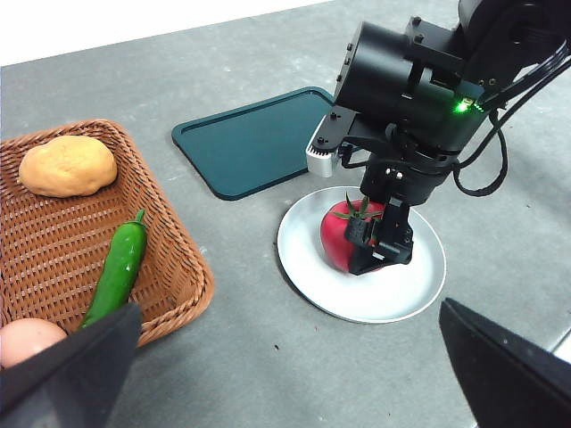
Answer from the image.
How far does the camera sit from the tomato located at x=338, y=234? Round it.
Roughly 0.42m from the viewpoint.

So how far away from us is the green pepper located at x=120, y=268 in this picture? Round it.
0.38m or so.

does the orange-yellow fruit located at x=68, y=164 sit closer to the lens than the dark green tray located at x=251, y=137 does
Yes

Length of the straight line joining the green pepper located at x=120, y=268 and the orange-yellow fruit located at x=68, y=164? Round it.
My estimate is 0.13m.

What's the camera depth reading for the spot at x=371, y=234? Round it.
The spot at x=371, y=234 sits about 0.38m away.

